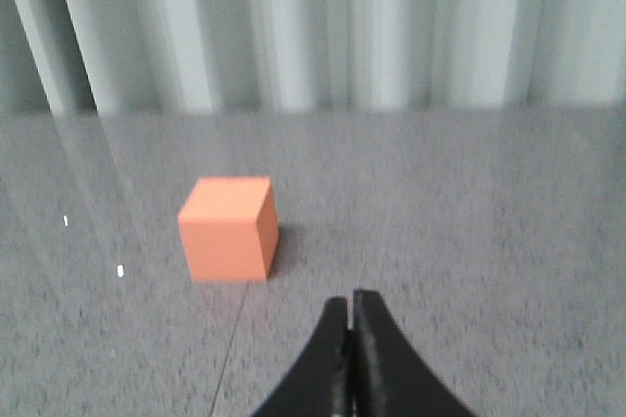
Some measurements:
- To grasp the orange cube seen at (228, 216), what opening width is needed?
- 82 millimeters
